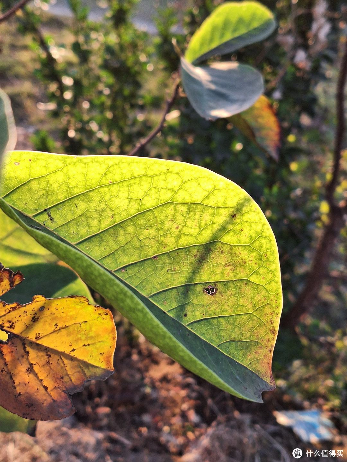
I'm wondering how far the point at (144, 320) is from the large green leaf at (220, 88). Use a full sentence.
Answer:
The distance of the large green leaf at (220, 88) from the point at (144, 320) is about 23.1 centimeters.
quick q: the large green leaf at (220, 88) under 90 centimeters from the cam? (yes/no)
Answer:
Yes
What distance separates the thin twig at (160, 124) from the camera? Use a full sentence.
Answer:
Along the camera's viewing axis, the thin twig at (160, 124) is 46.9 centimeters out.
